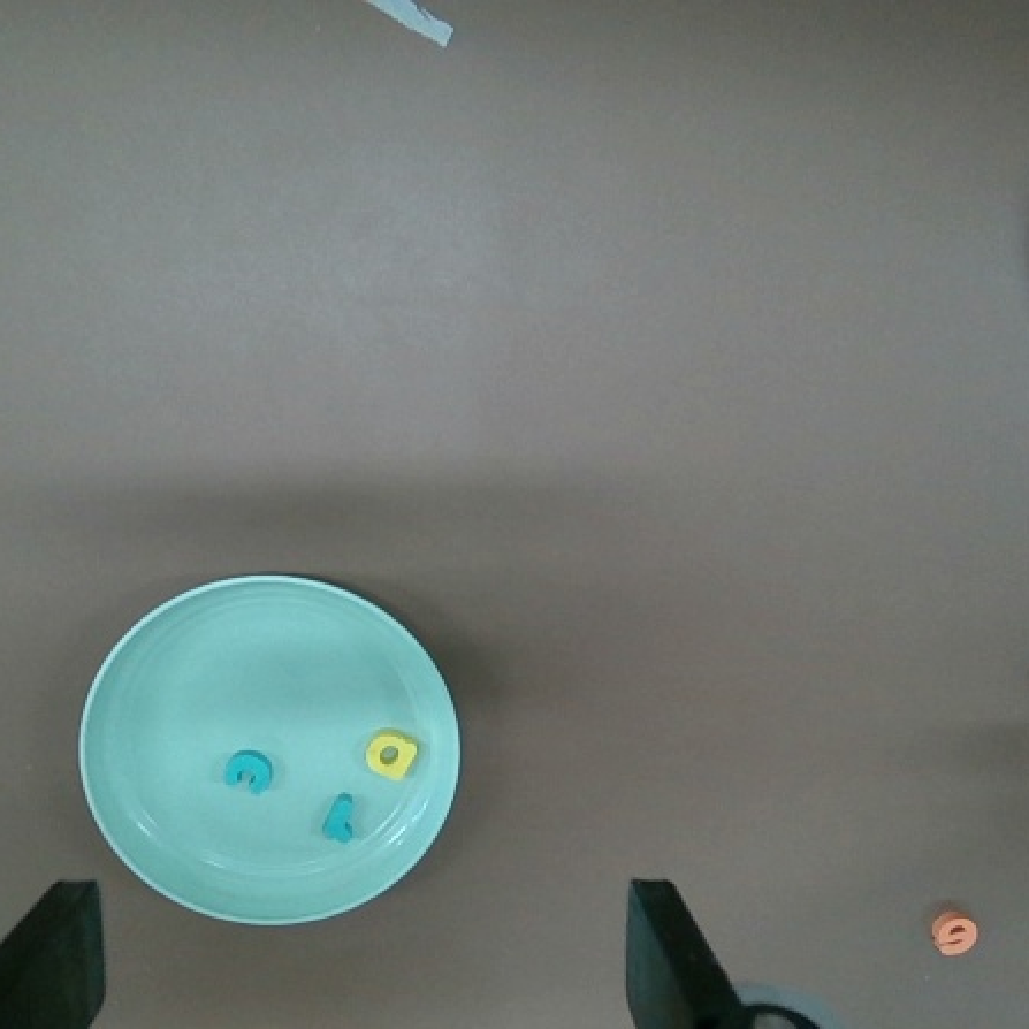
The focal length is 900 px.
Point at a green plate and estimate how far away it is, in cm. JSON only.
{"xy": [286, 668], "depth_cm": 48.0}
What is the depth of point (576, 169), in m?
0.44
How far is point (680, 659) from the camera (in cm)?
50.0
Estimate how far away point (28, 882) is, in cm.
49.8
